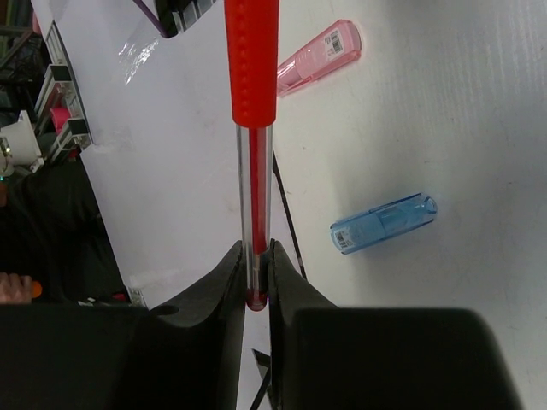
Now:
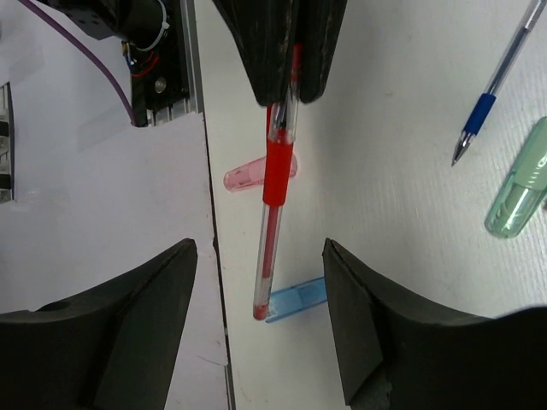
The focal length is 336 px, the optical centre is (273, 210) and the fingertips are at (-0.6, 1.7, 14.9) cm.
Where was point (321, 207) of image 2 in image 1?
[402, 100]
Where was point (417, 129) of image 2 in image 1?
out of view
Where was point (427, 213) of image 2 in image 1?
out of view
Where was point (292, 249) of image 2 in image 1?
[366, 163]
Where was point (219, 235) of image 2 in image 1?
[276, 154]
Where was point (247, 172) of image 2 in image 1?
[295, 67]
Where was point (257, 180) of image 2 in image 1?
[309, 76]
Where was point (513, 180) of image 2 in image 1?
out of view
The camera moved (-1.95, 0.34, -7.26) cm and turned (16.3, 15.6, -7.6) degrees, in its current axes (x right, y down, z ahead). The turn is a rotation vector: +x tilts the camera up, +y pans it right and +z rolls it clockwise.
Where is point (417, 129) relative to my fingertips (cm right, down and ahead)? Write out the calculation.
In image 1: out of view, so can't triangulate
Depth by eye ≈ 26.9 cm
Right of the camera = (x − centre x) × depth / focal length = (417 − 273) × 26.9 / 336 = 11.5 cm
Down from the camera = (y − centre y) × depth / focal length = (129 − 210) × 26.9 / 336 = -6.5 cm
Offset = (right, down, depth) − fingertips = (11.5, -6.5, 26.9) − (-0.6, 1.7, 14.9) = (12.1, -8.2, 12.0) cm
Would closing now pinch that exact spot? no
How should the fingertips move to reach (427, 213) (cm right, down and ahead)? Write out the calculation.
In image 1: out of view, so can't triangulate
Depth by eye ≈ 26.4 cm
Right of the camera = (x − centre x) × depth / focal length = (427 − 273) × 26.4 / 336 = 12.1 cm
Down from the camera = (y − centre y) × depth / focal length = (213 − 210) × 26.4 / 336 = 0.2 cm
Offset = (right, down, depth) − fingertips = (12.1, 0.2, 26.4) − (-0.6, 1.7, 14.9) = (12.7, -1.5, 11.5) cm
Would closing now pinch that exact spot? no
